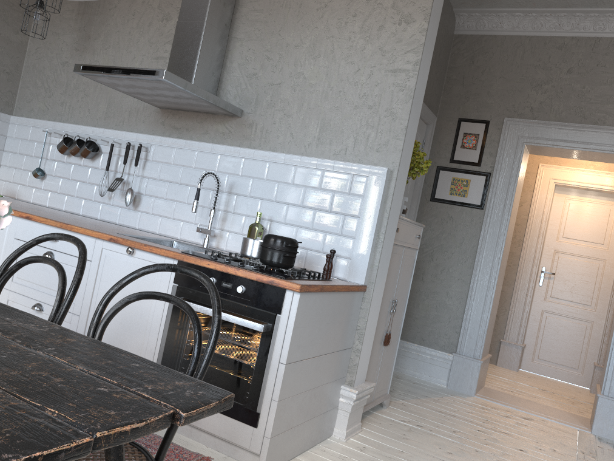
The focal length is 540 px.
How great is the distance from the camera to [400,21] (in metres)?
3.05

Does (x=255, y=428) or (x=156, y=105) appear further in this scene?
(x=156, y=105)

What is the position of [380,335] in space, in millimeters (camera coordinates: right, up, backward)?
(463, -659, -3358)

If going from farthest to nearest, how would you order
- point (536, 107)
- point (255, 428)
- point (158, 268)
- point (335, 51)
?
point (536, 107) > point (335, 51) > point (255, 428) > point (158, 268)

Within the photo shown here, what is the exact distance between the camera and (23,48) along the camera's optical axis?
4.58 m

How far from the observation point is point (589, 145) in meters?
4.29

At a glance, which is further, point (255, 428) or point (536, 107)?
point (536, 107)

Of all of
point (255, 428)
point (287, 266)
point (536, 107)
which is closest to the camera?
point (255, 428)

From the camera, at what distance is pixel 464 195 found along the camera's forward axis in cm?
473

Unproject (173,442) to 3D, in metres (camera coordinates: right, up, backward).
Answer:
(-0.62, -0.98, -2.51)

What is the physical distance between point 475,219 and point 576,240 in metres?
2.13

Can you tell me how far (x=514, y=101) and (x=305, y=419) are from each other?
338 centimetres

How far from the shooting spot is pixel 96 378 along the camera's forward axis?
3.43ft

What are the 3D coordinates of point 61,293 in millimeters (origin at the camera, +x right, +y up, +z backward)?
(-725, -187, -1623)

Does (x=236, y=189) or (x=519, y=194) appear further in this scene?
(x=519, y=194)

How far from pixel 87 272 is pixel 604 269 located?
5382 mm

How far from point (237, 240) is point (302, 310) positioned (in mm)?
1109

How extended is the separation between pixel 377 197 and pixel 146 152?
5.77 feet

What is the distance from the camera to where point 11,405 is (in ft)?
2.80

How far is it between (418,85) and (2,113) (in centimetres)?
344

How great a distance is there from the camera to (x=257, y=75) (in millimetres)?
3477

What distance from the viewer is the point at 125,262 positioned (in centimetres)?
284

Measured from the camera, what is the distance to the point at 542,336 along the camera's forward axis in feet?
20.1
